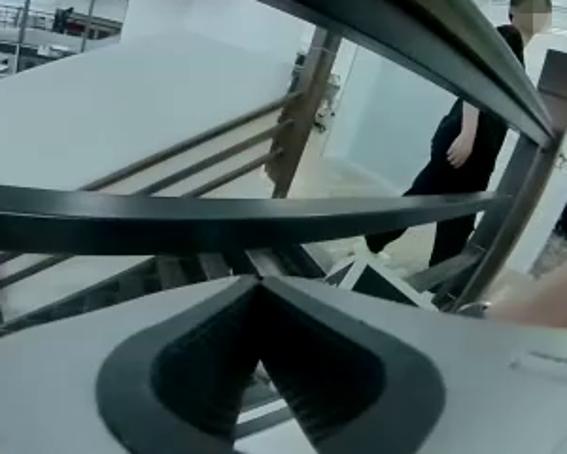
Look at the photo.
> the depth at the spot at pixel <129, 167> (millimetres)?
The camera is separated from the spot at pixel <129, 167> by 1474 mm.
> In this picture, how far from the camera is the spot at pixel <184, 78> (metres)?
The spot at pixel <184, 78> lies at roughly 1.376 m from the camera.
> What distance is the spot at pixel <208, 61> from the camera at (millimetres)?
The estimated depth of the spot at pixel <208, 61> from the camera is 1389 mm.
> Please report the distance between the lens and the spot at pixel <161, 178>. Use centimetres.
The spot at pixel <161, 178> lies at roughly 163.2 cm from the camera.
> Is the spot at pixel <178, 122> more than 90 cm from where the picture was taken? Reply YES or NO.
YES
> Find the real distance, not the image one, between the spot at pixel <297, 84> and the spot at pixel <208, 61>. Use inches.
The Euclidean distance from the spot at pixel <297, 84> to the spot at pixel <208, 61> measures 24.9 in.
